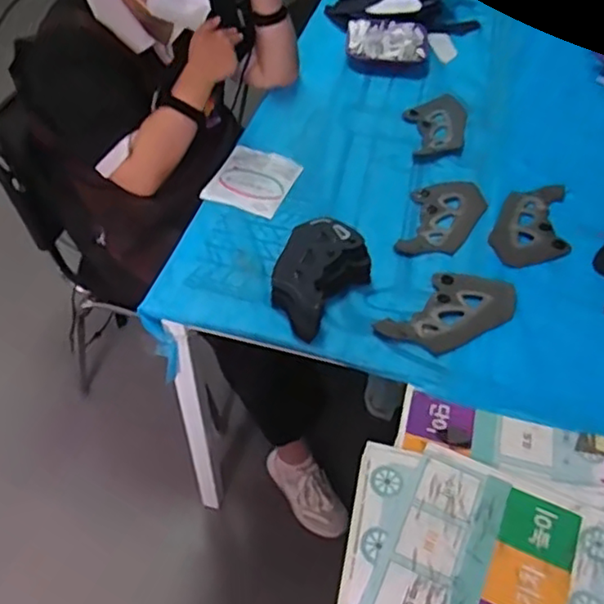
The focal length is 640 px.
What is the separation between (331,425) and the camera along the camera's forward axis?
1.60 metres

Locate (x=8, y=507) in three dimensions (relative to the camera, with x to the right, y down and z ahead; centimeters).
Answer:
(-86.2, 60.3, 187.3)

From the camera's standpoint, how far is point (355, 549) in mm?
720

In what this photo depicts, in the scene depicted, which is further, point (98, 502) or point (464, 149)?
point (98, 502)

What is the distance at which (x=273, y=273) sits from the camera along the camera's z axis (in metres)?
0.98

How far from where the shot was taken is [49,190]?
1296 millimetres

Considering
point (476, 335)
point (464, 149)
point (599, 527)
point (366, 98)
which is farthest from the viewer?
point (366, 98)

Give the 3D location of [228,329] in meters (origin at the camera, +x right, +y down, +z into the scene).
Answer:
(-0.109, 0.041, 0.942)

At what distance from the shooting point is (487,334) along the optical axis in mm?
923

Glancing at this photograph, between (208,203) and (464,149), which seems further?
(464,149)

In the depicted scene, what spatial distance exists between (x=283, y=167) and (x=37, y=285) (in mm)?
1016

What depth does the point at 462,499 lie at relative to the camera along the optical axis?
0.76 m

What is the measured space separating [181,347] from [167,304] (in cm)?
9.9

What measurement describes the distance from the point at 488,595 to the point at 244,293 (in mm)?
519

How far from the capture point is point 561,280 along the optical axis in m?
1.00

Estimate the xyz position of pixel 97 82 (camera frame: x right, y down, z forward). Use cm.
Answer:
(-38.1, -41.0, 118.9)

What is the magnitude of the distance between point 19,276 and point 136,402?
520 mm

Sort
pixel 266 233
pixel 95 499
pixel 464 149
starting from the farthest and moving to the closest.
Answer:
pixel 95 499 > pixel 464 149 > pixel 266 233

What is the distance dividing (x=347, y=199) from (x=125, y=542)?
1.50m

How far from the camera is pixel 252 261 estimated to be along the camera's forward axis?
1.00 meters

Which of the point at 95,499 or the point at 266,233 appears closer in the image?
the point at 266,233

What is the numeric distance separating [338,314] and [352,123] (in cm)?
51.0

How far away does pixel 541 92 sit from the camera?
4.387 feet
